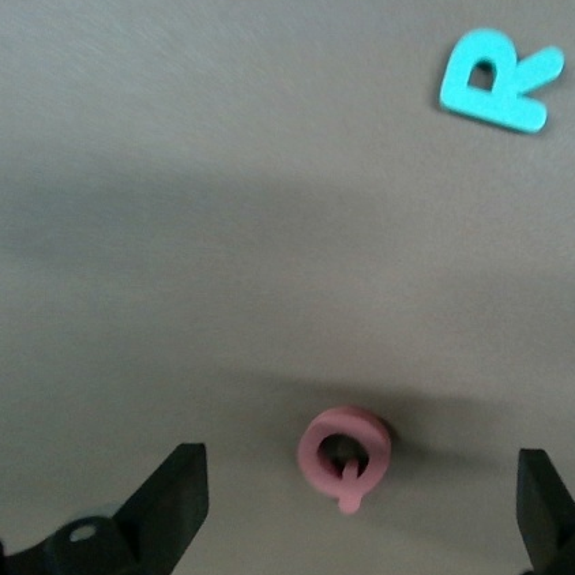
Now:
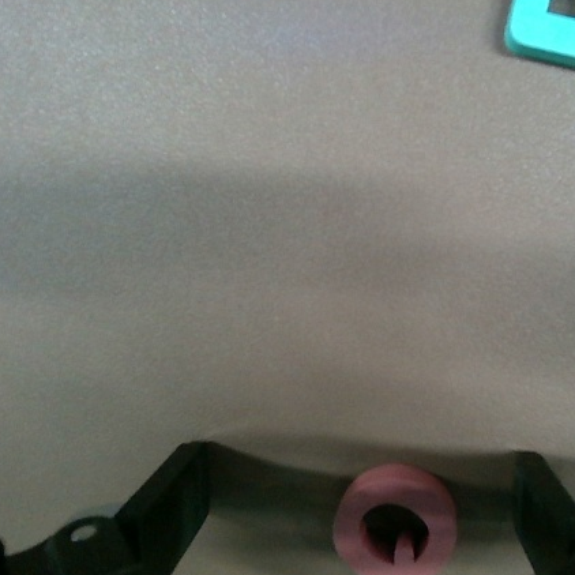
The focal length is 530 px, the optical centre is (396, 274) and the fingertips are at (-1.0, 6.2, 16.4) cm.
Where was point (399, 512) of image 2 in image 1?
[348, 441]
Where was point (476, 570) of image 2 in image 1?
[405, 487]
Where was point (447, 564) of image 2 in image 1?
[382, 482]
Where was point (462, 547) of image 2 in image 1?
[394, 467]
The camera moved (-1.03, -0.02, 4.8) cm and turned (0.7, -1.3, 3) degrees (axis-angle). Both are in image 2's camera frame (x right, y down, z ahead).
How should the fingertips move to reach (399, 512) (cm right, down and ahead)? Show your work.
Match in image 1: (348, 441)
Lens distortion: small
With the camera's turn undone = (348, 441) rotated by (-0.7, 1.3, -3) degrees = (369, 450)
Shift in y = 450 - 512 = -62 px
Pixels from centre = 450 - 274 = 176 px
Depth = (focal length * move down - pixels from centre * move ahead) / shift = (530 * (-0.02) - 176 * 4.8) / (-62) = (-10.6 - 844.8) / (-62) = -855.4 / (-62) = 13.8 cm
Right of the camera = (x - centre x) * depth / focal length = (399 - 396) * 13.8 / 530 = 0.1 cm
Down from the camera = (y - centre y) * depth / focal length = (512 - 274) * 13.8 / 530 = 6.2 cm
Offset = (right, down, depth) - fingertips = (0.1, 6.2, 13.8) - (-1.0, 6.2, 16.4) = (1.1, 0.0, -2.6) cm
Between the fingers? maybe
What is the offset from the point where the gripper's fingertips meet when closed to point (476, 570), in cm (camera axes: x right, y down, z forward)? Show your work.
Match in image 1: (405, 487)
Lens distortion: small
With the camera's turn undone = (405, 487) rotated by (-0.7, 1.3, -3) degrees = (428, 494)
Shift in y = 494 - 570 = -76 px
Pixels from centre = 494 - 274 = 220 px
Depth = (focal length * move down - pixels from centre * move ahead) / shift = (530 * (-0.02) - 220 * 4.8) / (-76) = (-10.6 - 1056) / (-76) = -1066.6 / (-76) = 14.0 cm
Right of the camera = (x - centre x) * depth / focal length = (476 - 396) * 14.0 / 530 = 2.1 cm
Down from the camera = (y - centre y) * depth / focal length = (570 - 274) * 14.0 / 530 = 7.8 cm
Offset = (right, down, depth) - fingertips = (2.1, 7.8, 14.0) - (-1.0, 6.2, 16.4) = (3.1, 1.6, -2.4) cm
Between the fingers? maybe
